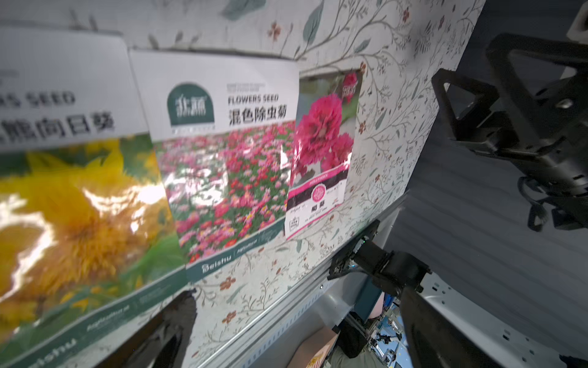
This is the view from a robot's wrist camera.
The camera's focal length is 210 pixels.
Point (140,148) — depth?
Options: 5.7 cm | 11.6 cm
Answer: 11.6 cm
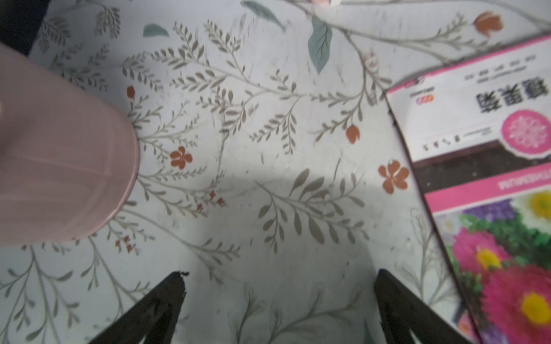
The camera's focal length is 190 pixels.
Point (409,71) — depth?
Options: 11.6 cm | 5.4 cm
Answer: 11.6 cm
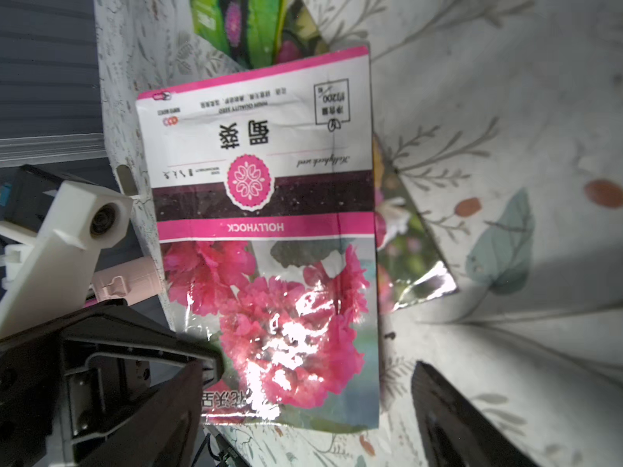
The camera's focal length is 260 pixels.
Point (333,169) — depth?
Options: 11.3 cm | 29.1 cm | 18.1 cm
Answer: 11.3 cm
